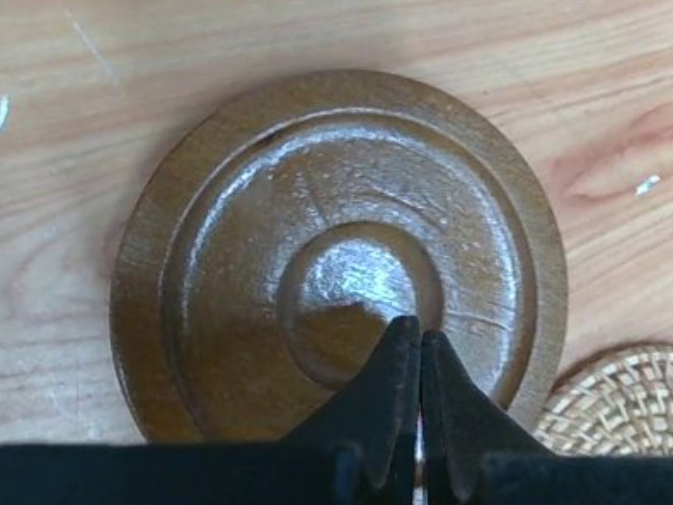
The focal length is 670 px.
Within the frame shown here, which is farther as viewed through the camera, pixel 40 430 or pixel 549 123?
pixel 549 123

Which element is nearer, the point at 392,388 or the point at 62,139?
the point at 392,388

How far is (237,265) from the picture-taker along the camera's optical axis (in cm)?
14.9

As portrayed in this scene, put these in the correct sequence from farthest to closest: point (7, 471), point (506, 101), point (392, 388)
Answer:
1. point (506, 101)
2. point (392, 388)
3. point (7, 471)

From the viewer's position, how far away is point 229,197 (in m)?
0.148

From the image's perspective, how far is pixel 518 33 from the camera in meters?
0.174

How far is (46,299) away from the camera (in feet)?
0.487

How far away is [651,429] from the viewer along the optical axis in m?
0.188

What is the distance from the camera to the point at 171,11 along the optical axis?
0.153m

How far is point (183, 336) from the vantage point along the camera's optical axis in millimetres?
147

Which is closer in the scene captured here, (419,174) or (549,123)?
(419,174)

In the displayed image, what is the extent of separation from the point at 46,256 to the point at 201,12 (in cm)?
6.3

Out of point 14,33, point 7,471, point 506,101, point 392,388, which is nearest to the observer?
point 7,471

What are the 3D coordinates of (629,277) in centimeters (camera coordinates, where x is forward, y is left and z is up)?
(18.4, -8.5, -0.7)

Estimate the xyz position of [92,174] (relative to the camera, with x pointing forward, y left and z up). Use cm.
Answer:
(15.0, 5.2, 1.7)

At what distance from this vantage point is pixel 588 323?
0.181 metres

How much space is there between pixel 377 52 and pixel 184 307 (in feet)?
0.251

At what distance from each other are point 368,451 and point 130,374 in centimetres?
8.1

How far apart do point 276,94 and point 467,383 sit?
0.079 m

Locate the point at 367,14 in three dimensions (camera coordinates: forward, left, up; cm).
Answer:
(16.4, -0.8, 5.8)

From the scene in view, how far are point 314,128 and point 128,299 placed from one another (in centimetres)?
5.4

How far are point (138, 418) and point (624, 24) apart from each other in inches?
6.43

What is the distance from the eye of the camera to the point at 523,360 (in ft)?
0.534
